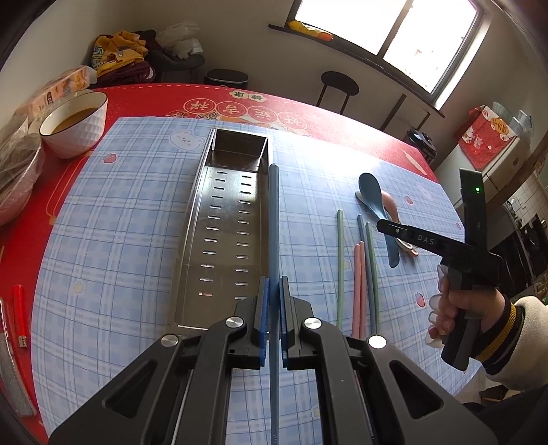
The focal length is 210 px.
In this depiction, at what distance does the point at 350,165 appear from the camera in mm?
413

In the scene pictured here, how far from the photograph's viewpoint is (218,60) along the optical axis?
2.866ft

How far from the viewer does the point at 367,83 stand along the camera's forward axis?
1.043 meters

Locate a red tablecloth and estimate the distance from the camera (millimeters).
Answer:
[308, 109], 522 millimeters

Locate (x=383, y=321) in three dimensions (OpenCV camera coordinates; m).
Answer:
(0.150, 0.127, 0.237)

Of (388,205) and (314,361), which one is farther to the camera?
(388,205)

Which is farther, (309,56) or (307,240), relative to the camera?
(309,56)

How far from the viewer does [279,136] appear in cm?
39.6

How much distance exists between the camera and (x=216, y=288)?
20.7cm

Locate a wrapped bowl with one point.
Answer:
[17,171]

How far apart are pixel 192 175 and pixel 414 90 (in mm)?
1828

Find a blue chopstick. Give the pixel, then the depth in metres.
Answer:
[274,219], 0.138 metres

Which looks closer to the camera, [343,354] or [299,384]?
[343,354]

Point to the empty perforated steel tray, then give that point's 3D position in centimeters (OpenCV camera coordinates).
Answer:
[226, 226], at (-5.5, -0.2, 25.0)

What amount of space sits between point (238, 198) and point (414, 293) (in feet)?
1.029

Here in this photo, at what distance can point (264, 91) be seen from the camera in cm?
108.0

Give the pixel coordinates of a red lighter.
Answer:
(20, 315)

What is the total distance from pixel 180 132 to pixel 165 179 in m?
0.120

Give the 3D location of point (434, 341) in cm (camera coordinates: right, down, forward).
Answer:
(19.4, 13.6, 16.8)

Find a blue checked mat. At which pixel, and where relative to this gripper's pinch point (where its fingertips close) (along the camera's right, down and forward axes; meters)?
(120, 223), offset (-0.185, -0.040, 0.078)

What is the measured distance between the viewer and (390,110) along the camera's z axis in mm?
1209

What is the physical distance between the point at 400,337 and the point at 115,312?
0.355 meters

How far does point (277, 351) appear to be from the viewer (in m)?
0.117
